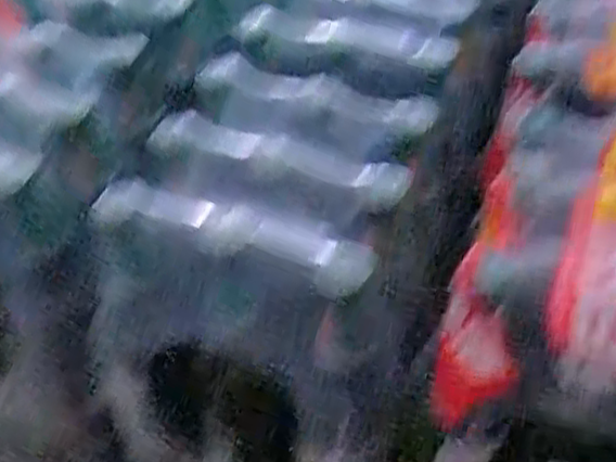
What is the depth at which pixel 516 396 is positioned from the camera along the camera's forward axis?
0.451m

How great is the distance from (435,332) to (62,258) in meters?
0.231

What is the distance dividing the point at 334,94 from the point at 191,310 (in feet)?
0.543

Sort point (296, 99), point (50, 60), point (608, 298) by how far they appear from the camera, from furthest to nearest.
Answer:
point (50, 60), point (296, 99), point (608, 298)

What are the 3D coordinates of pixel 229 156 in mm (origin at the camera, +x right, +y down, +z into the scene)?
(-48, -45, 487)

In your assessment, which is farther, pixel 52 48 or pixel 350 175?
pixel 52 48

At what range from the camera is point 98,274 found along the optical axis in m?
0.496

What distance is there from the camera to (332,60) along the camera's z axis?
59.8 centimetres

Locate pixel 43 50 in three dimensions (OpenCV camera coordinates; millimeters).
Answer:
(-192, -131, 583)

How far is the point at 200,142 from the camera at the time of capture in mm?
488

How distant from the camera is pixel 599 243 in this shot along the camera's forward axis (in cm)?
42.4

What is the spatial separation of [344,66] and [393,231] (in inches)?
6.84

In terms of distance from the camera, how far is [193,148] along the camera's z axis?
48.8cm

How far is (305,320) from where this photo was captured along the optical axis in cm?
46.8

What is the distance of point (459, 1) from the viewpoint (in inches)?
24.47

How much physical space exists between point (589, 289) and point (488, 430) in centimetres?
11.2

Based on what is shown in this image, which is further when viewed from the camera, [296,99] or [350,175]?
[296,99]

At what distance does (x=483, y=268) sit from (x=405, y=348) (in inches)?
2.70

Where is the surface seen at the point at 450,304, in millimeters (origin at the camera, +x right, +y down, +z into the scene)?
(75, 39, 430)

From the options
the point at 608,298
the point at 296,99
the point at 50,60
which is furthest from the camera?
the point at 50,60

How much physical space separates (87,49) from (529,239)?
340mm

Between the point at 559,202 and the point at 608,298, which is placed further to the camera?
the point at 559,202

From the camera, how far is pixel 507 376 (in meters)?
0.443
